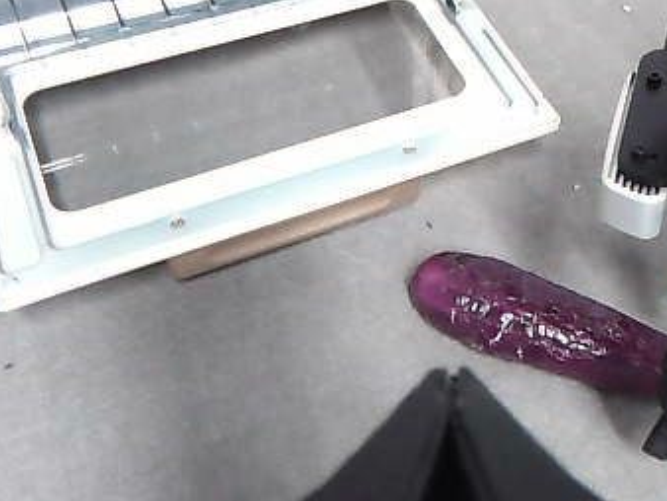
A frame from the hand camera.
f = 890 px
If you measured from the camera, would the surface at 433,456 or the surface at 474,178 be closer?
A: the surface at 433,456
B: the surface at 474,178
A
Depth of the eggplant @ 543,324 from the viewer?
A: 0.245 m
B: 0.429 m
B
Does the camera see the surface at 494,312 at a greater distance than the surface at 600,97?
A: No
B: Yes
A
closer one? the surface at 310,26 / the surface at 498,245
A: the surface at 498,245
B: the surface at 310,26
A
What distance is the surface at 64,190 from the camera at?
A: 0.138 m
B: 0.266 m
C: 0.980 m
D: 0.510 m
D
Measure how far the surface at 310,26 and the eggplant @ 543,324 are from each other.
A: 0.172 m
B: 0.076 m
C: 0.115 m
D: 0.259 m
D
